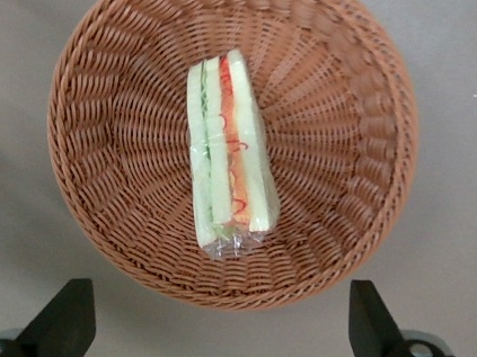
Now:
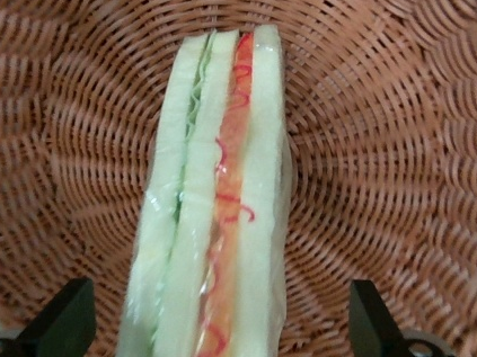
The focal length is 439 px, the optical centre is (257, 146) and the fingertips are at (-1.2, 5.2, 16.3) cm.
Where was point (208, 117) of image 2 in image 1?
[213, 104]
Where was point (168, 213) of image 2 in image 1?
[204, 155]
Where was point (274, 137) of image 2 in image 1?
[249, 106]
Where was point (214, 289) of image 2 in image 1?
[235, 183]
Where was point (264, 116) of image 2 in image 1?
[242, 97]
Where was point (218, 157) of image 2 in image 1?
[222, 122]
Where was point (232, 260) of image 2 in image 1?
[240, 167]
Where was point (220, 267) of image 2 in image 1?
[235, 172]
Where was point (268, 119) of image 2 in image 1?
[245, 98]
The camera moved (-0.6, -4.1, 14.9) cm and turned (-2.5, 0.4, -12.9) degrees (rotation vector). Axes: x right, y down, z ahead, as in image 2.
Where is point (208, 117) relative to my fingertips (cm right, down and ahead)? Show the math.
In image 1: (213, 104)
Lens distortion: too large to triangulate
Estimated depth ≈ 17.5 cm
Right of the camera = (x - centre x) × depth / focal length = (208 - 257) × 17.5 / 439 = -2.0 cm
Down from the camera = (y - centre y) × depth / focal length = (117 - 146) × 17.5 / 439 = -1.2 cm
Offset = (right, down, depth) - fingertips = (-2.0, -1.2, 17.5) - (-1.2, 5.2, 16.3) = (-0.8, -6.4, 1.2) cm
Between the fingers? no
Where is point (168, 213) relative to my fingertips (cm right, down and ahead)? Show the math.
In image 1: (204, 155)
Lens distortion: small
Without the rotation = (204, 155) rotated by (2.5, -0.4, 12.9) degrees = (202, 124)
Shift in y = 124 - 213 = -89 px
Pixels from centre = 124 - 146 = -22 px
Depth = (focal length × move down - pixels from centre × move ahead) / shift = (439 × (-4.1) - (-22) × 14.9) / (-89) = (-1799.9 - (-327.8)) / (-89) = -1472.1 / (-89) = 16.5 cm
Right of the camera = (x - centre x) × depth / focal length = (168 - 257) × 16.5 / 439 = -3.3 cm
Down from the camera = (y - centre y) × depth / focal length = (213 - 146) × 16.5 / 439 = 2.5 cm
Offset = (right, down, depth) - fingertips = (-3.3, 2.5, 16.5) - (-1.2, 5.2, 16.3) = (-2.1, -2.7, 0.2) cm
Between the fingers? no
